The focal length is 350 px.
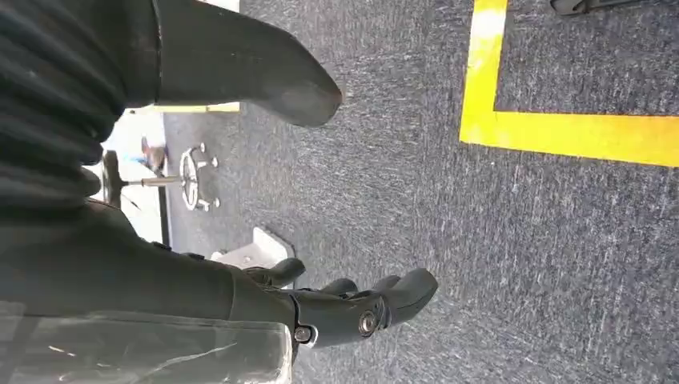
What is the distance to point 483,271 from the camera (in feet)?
1.87

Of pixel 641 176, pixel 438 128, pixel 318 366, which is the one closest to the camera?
pixel 641 176

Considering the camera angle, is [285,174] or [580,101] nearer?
[580,101]

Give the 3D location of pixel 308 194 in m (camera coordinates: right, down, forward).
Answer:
(-0.086, -0.001, 0.959)

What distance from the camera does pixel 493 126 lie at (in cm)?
52.4

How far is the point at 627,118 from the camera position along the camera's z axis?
399 millimetres

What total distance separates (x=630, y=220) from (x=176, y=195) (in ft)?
6.95

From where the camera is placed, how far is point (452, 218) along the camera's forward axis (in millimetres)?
602

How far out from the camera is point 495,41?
0.51 meters

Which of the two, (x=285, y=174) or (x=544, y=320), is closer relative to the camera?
(x=544, y=320)

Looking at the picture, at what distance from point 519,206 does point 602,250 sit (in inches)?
4.51

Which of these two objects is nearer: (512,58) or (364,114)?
(512,58)

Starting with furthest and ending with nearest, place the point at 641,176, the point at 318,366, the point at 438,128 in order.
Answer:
the point at 318,366
the point at 438,128
the point at 641,176

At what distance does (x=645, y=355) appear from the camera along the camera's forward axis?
0.42m

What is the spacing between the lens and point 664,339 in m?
0.40

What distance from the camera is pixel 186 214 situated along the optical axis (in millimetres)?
1924

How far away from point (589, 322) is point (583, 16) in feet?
1.29

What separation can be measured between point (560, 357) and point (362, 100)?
0.57 m

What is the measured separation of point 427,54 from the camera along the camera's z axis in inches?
23.74

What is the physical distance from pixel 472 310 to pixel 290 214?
2.001 ft

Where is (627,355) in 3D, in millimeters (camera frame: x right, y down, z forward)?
(360, 202, 430)

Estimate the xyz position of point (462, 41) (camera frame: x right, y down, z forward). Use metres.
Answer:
(0.195, -0.245, 0.549)

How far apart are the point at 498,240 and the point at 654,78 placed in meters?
0.28
